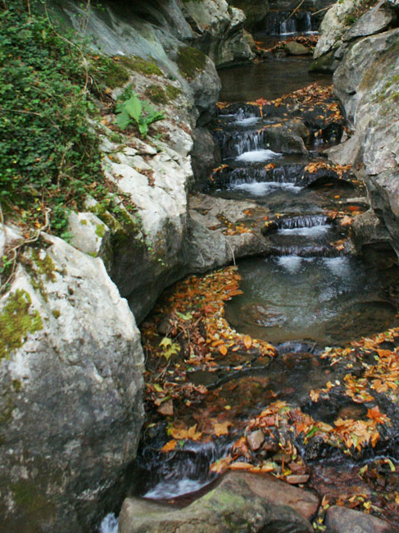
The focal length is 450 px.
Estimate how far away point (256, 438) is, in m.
4.836
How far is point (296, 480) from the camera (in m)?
4.537
